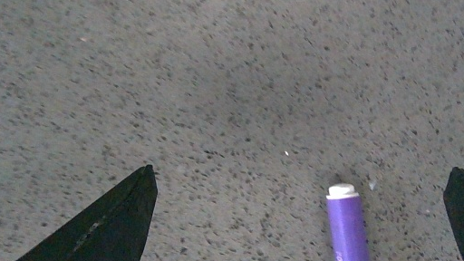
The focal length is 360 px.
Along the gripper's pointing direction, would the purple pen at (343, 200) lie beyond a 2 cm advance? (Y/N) Y
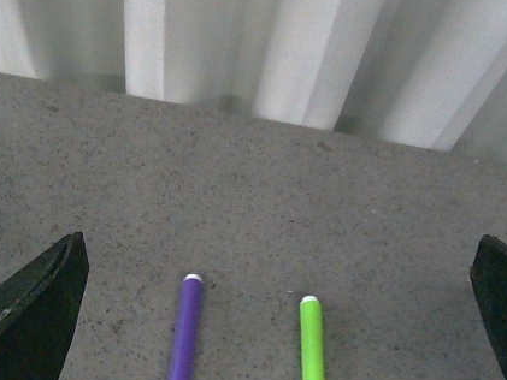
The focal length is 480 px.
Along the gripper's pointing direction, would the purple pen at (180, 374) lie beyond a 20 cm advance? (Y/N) N
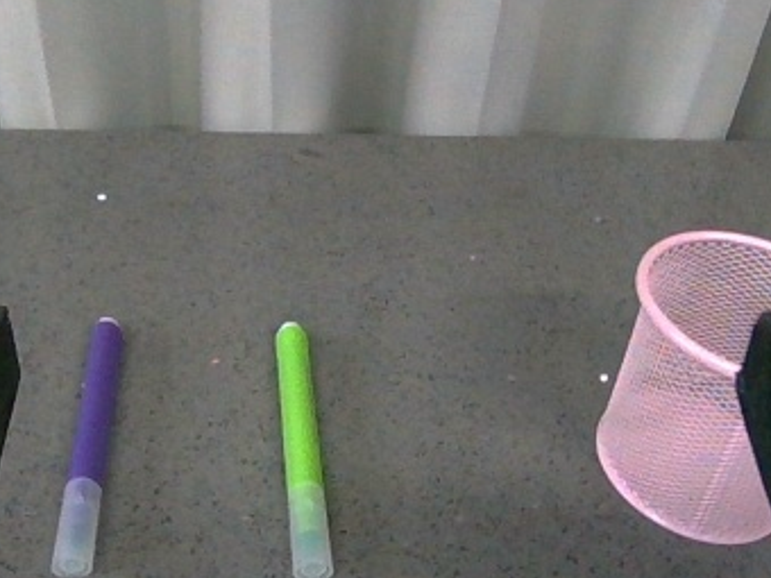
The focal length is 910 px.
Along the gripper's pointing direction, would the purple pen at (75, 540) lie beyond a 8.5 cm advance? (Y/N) Y
